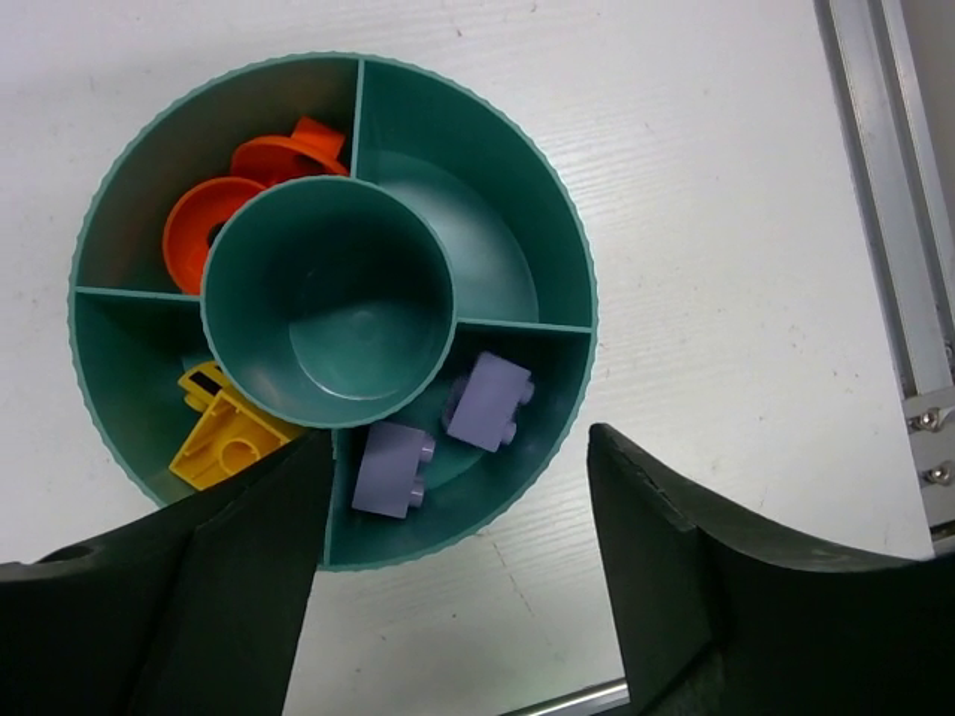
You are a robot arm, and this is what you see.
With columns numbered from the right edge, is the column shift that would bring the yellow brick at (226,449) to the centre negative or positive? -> negative
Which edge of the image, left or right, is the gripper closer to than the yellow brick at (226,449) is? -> right
